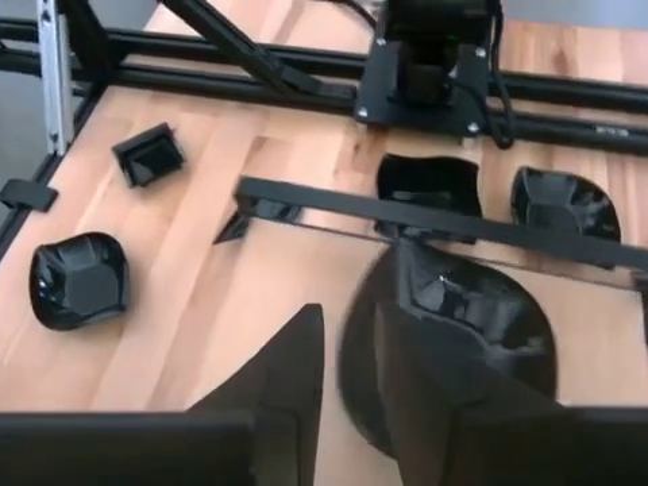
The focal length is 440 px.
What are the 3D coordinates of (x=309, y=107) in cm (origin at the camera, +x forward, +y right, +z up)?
(46.6, -1.5, 14.4)

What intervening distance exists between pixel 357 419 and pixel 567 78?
43.4 centimetres

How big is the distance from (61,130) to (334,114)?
28.9 cm

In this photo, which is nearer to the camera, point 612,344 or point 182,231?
point 612,344

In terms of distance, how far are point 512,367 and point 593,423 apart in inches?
5.56

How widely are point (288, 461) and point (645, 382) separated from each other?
0.20 meters

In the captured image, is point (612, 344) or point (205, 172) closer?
point (612, 344)

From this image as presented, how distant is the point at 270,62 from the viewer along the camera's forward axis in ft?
1.43

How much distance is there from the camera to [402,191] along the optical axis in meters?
0.39

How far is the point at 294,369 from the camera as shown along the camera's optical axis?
7.0 cm

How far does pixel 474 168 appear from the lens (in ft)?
1.27

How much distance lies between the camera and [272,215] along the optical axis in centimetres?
23.0

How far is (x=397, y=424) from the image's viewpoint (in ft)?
0.30

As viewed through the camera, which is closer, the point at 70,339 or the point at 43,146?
the point at 70,339

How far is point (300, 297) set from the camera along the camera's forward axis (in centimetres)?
21.4

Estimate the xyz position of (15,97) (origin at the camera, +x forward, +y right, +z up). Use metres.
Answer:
(1.659, -1.202, 0.566)

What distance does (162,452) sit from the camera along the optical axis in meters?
0.04
